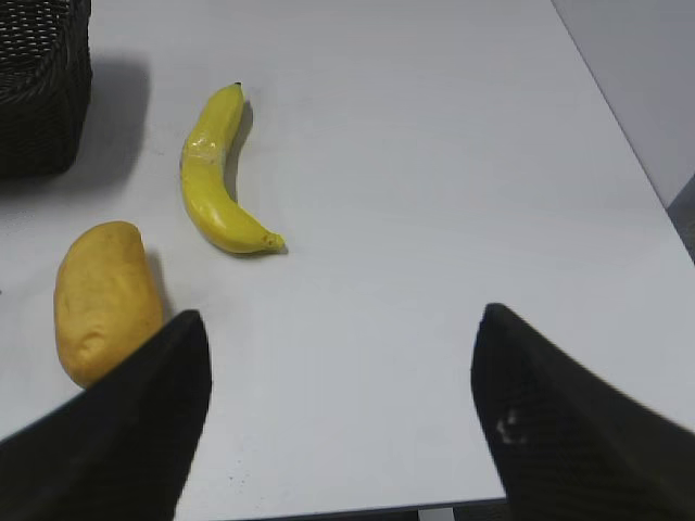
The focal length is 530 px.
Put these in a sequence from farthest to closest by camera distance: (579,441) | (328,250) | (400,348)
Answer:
(328,250) > (400,348) > (579,441)

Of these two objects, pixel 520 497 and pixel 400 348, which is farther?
pixel 400 348

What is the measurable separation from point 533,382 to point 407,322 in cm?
27.3

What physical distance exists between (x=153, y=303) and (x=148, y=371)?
0.853 feet

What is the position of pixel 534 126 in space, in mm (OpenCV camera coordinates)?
(163, -101, 473)

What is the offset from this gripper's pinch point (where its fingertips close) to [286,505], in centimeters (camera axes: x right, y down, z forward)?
(-3.4, 12.1, 17.5)

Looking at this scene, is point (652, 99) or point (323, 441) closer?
point (323, 441)

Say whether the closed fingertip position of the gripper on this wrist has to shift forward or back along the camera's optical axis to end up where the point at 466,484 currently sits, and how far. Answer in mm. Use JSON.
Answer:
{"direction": "forward", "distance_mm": 180}

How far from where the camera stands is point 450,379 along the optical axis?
0.34m

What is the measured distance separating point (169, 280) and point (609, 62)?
16.79 inches

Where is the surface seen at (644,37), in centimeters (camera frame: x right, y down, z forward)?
(24.2, -16.7, 44.2)

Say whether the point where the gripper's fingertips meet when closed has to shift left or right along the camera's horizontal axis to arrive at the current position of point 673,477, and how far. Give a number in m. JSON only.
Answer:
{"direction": "right", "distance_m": 0.038}

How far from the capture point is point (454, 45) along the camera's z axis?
1.781 feet

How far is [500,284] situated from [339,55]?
0.29 m

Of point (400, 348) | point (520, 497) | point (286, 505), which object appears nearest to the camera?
point (520, 497)

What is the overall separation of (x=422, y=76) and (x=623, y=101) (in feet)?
0.59

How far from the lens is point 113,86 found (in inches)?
20.11

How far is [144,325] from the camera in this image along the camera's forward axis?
1.052 feet

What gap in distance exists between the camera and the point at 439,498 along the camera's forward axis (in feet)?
0.98

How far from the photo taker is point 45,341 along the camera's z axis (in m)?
0.36

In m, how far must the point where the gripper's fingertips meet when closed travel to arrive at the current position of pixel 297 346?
0.24

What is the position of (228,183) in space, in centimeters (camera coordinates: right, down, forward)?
(-9.9, -4.7, 43.7)

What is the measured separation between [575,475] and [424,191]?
0.36 meters

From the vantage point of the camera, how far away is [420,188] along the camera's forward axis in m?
0.43

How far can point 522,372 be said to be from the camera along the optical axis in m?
0.09

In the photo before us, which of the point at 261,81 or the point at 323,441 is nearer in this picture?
the point at 323,441

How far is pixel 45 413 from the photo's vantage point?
0.33 meters
